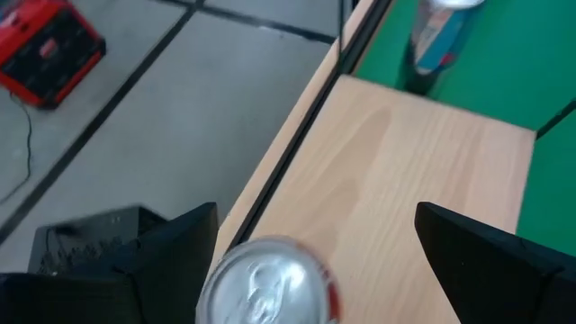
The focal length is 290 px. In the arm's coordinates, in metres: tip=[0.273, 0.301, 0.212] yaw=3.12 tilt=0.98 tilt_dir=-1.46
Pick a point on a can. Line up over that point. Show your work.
Can: pixel (271, 283)
Spot straight below the gripper: (339, 295)
Offset right in the picture ≈ -0.023 m
Offset up in the picture ≈ -0.018 m, after correcting for the viewing angle (in raw pixels, the point is above the landing spot)
Picture right, in the arm's axes = (cos(yaw), sin(yaw)) = (cos(3.12), sin(3.12)) = (-1.000, 0.022)
Picture up, in the arm's axes = (-sin(yaw), cos(yaw)) = (-0.022, -1.000)
Move = offset right × picture right + offset up × picture up = -0.023 × (-1.000, 0.022) + (-0.018) × (-0.022, -1.000) = (0.023, 0.017) m
Goal = tip + move = (0.273, 0.301) + (0.023, 0.017) = (0.296, 0.318) m
Distance to move = √(0.023² + 0.017²) = 0.029 m
Lined up already (within 0.02 m)? 0.029 ≥ 0.02, so no
